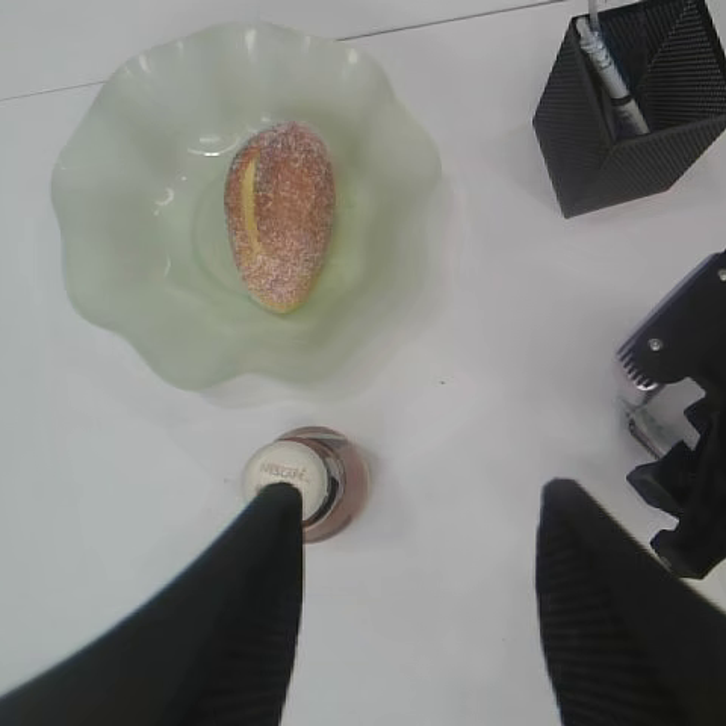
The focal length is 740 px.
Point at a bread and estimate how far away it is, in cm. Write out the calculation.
Location: (282, 212)
Opposite edges: (279, 126), (279, 313)
Apparent size = 313 − 126 = 187 px
True size ≈ 10.9 cm
Depth = focal length × true size / apparent size = 740 × 10.9 / 187 = 43.1 cm
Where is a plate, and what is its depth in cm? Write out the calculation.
Location: (120, 168)
Opposite edges: (56, 216), (436, 193)
Apparent size = √((436 − 56)² + (216 − 193)²) = 381 px
True size ≈ 21.4 cm
Depth = focal length × true size / apparent size = 740 × 21.4 / 381 = 41.6 cm
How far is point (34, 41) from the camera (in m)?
0.504
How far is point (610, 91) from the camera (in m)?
0.402
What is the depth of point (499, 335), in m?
0.466
